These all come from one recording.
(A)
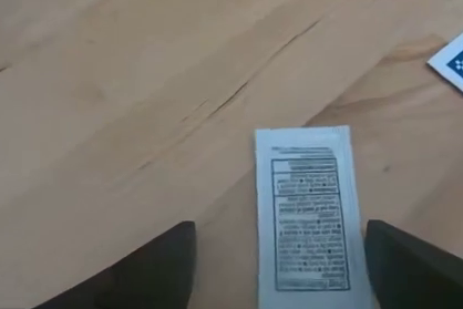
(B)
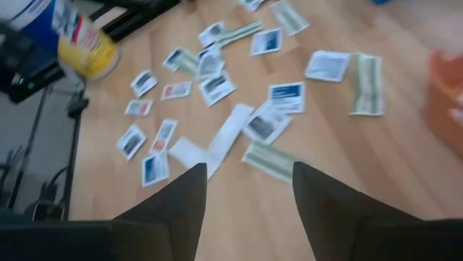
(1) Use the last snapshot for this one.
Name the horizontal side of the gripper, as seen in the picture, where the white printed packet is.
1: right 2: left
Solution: 1
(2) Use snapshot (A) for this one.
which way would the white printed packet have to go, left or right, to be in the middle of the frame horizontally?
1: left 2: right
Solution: 1
